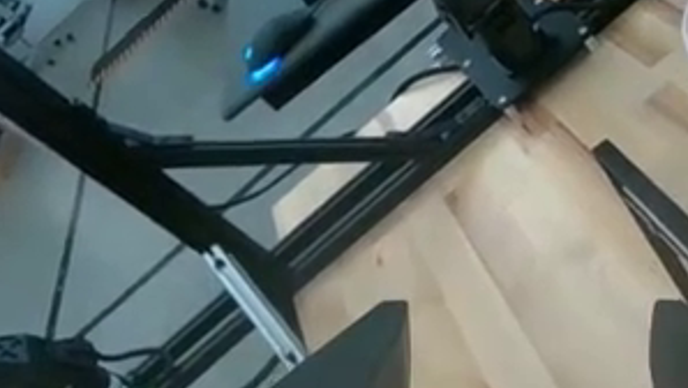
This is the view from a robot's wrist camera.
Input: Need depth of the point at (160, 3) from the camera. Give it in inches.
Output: Depth: 216.3 inches.
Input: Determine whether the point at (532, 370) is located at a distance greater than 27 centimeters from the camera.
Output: yes
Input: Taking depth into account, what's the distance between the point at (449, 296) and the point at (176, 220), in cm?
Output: 28.7 centimeters
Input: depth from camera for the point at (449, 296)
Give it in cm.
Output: The point at (449, 296) sits about 67.8 centimeters away.
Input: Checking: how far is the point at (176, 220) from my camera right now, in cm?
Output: About 78.4 centimeters from the camera.
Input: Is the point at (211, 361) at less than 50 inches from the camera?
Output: yes
